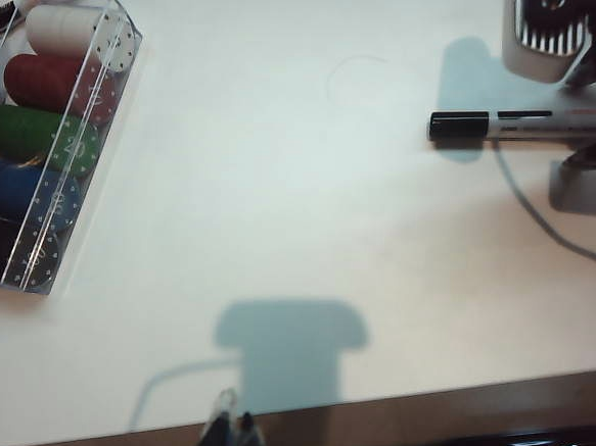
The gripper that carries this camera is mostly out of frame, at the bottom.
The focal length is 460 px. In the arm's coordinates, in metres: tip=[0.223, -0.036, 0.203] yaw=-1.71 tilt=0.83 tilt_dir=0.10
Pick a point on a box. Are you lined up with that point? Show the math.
Box: pixel (23, 162)
Spot straight below the gripper: (340, 404)
Offset right in the image ≈ -0.203 m
Offset up in the image ≈ 0.148 m
Image right, in the arm's axes = (cos(yaw), sin(yaw)) = (cos(-1.71), sin(-1.71)) = (-0.139, -0.990)
Image up, in the arm's axes = (-sin(yaw), cos(yaw)) = (0.990, -0.139)
Move = offset right × image right + offset up × image up = -0.203 × (-0.139, -0.990) + 0.148 × (0.990, -0.139) = (0.175, 0.180) m
Goal = tip + move = (0.223, -0.036) + (0.175, 0.180) = (0.398, 0.144) m
Distance to move = √(0.175² + 0.180²) = 0.251 m
Lined up (within 0.02 m)? 0.251 ≥ 0.02, so no
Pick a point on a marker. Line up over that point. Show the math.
Marker: pixel (568, 122)
Spot straight below the gripper: (340, 404)
Offset right in the image ≈ 0.129 m
Offset up in the image ≈ 0.149 m
Image right, in the arm's axes = (cos(yaw), sin(yaw)) = (cos(-1.71), sin(-1.71)) = (-0.139, -0.990)
Image up, in the arm's axes = (-sin(yaw), cos(yaw)) = (0.990, -0.139)
Move = offset right × image right + offset up × image up = 0.129 × (-0.139, -0.990) + 0.149 × (0.990, -0.139) = (0.130, -0.148) m
Goal = tip + move = (0.223, -0.036) + (0.130, -0.148) = (0.353, -0.184) m
Distance to move = √(0.130² + (-0.148)²) = 0.197 m
Lined up to begin with (within 0.02 m)? 0.197 ≥ 0.02, so no
